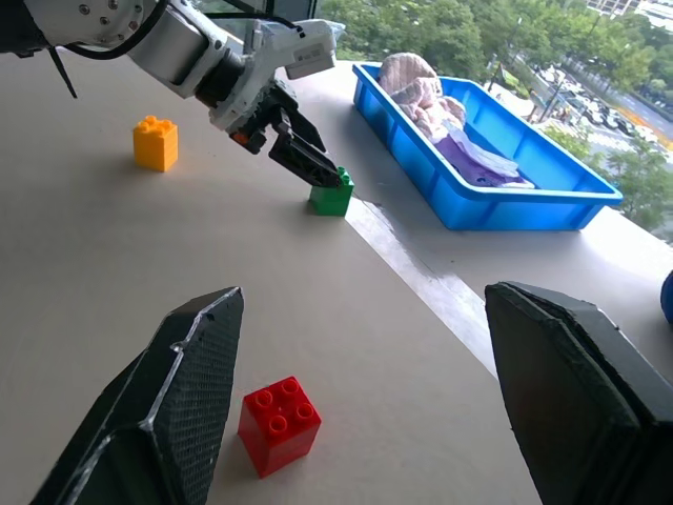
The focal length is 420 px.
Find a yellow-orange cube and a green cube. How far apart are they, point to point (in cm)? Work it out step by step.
Yellow-orange cube: pixel (155, 136), depth ≈ 38.1 cm
Green cube: pixel (330, 200), depth ≈ 41.3 cm
Gap in the image plane ≈ 17.2 cm
Depth gap = 41.3 - 38.1 = 3.2 cm
Distance = √(gap in the image plane² + depth gap²) = √(17.2² + 3.2²) = 17.5 cm
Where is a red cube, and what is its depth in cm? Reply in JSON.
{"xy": [279, 423], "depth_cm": 20.0}
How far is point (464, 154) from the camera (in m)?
0.551
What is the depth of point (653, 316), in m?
0.438
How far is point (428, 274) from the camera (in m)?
0.391
